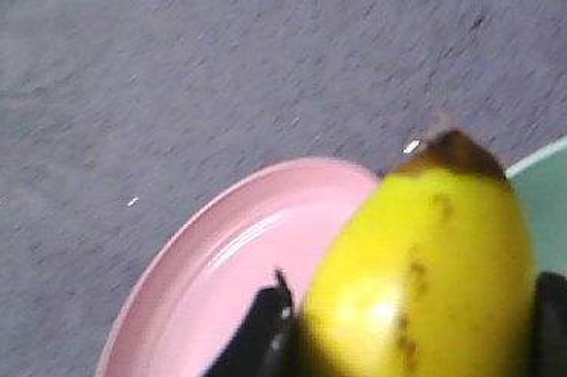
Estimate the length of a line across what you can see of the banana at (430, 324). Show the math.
Real size: about 3.0 cm
Opposite edges: (301, 317), (529, 331)
Size in pixels = sqrt((529 - 301)^2 + (331 - 317)^2) = 228 px
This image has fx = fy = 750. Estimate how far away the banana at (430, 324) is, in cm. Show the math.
Depth = focal length * real size / size in pixels = 750 * 3.0 / 228 = 9.9 cm
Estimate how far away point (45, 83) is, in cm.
72.9
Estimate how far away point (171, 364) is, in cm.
41.9
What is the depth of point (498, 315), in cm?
9.5
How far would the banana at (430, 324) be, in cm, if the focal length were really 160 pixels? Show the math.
Depth = focal length * real size / size in pixels = 160 * 3.0 / 228 = 2.1 cm
